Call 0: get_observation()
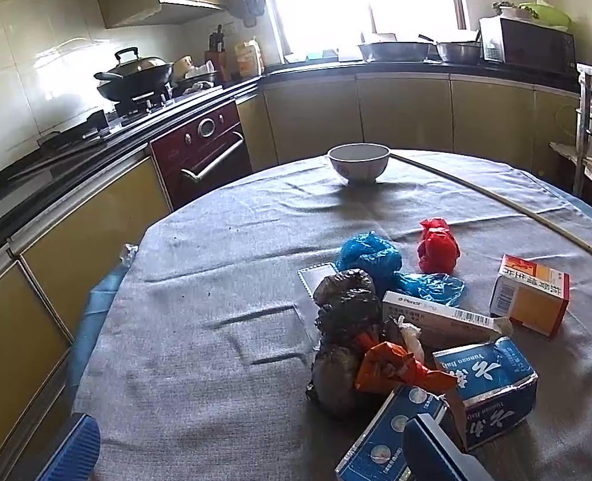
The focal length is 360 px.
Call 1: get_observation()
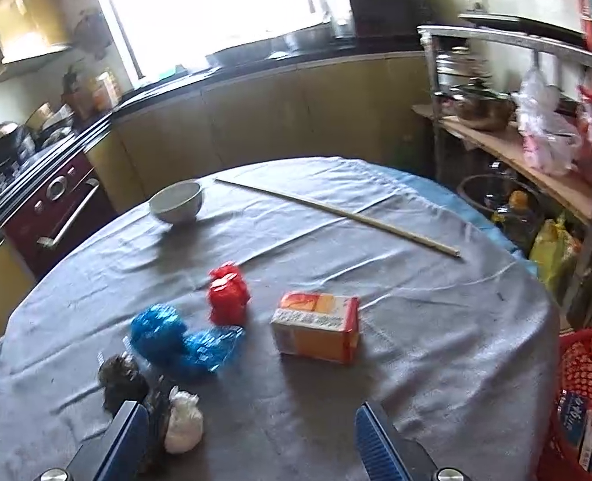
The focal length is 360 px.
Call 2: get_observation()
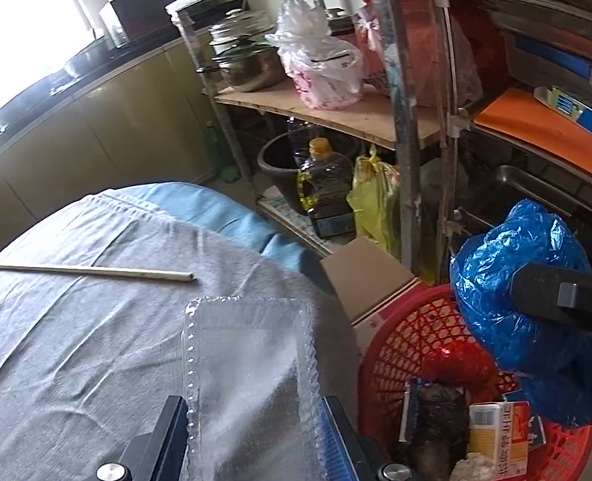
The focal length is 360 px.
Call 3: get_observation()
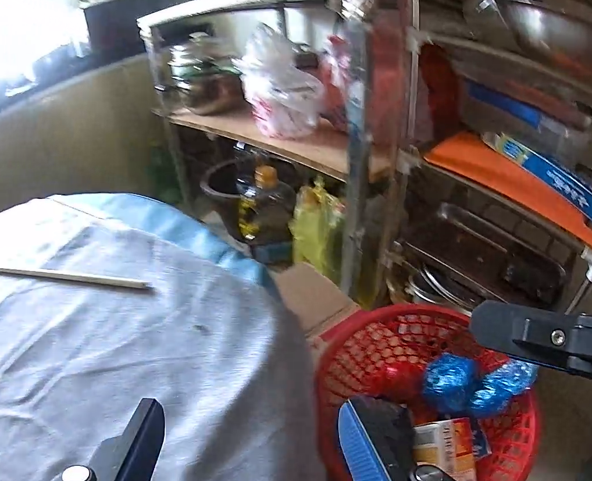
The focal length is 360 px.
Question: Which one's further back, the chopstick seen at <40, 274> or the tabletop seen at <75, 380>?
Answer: the chopstick

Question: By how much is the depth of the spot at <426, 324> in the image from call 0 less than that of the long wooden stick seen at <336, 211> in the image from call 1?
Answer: 30.6 centimetres

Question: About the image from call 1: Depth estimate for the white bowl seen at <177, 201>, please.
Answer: around 67.9 centimetres

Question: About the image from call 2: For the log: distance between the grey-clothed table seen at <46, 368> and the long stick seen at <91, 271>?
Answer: around 14.6 centimetres

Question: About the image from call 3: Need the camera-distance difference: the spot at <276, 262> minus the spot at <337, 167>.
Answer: around 39.7 centimetres

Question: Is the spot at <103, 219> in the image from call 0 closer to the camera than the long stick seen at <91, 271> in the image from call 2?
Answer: nope

